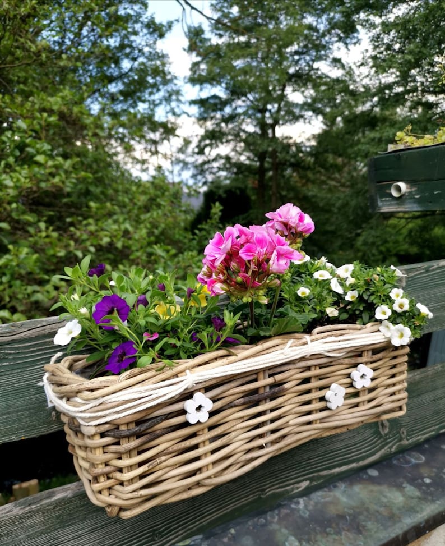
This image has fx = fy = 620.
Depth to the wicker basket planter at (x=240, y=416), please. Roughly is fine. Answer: ~89cm
